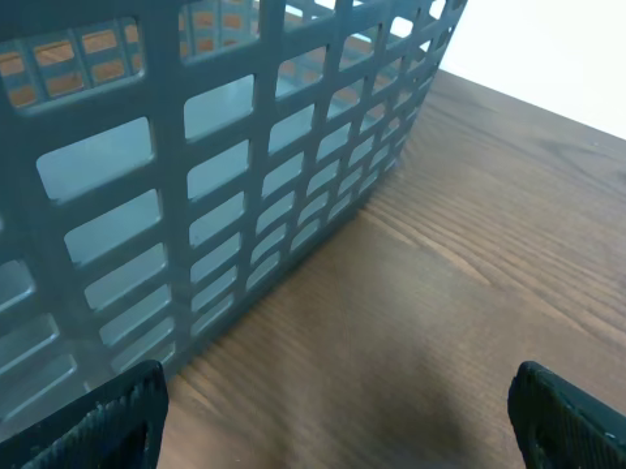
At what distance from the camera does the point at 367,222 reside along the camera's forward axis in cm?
33.9

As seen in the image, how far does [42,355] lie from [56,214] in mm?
51

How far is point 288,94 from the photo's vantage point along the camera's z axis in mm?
143

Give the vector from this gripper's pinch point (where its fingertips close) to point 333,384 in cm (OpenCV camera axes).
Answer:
(0.8, 5.2, 14.5)

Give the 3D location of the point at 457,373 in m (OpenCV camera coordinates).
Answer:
(0.088, 0.085, 0.254)

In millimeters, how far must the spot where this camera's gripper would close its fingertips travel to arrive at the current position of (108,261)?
72

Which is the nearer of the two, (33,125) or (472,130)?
(33,125)

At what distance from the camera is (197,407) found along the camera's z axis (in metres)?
0.22

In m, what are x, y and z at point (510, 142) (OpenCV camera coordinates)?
(0.219, -0.102, 0.457)

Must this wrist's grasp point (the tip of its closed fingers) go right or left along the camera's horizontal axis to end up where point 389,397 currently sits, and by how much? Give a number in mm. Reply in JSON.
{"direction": "right", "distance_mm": 39}

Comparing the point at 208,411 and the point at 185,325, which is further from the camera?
the point at 208,411

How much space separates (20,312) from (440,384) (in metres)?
0.21

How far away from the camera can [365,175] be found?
273 mm

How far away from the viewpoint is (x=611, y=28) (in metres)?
0.46

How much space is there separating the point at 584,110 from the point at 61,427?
2.028 feet

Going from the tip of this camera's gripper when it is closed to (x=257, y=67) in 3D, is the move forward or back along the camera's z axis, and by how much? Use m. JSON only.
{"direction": "forward", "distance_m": 0.027}

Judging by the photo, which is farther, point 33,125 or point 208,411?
point 208,411

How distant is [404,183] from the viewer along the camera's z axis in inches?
15.01

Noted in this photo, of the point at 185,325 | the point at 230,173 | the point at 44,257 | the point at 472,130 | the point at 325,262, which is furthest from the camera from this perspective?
the point at 472,130

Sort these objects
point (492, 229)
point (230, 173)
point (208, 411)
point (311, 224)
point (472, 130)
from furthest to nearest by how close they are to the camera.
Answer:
point (472, 130), point (492, 229), point (311, 224), point (208, 411), point (230, 173)

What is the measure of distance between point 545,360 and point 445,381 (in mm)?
75

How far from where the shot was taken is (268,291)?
0.921 feet

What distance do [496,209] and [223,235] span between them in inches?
11.32

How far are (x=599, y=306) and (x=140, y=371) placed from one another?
0.33m

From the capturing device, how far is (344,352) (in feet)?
0.84

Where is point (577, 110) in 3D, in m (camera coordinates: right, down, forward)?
(0.338, -0.159, 0.520)

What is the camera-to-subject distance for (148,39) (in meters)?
0.09
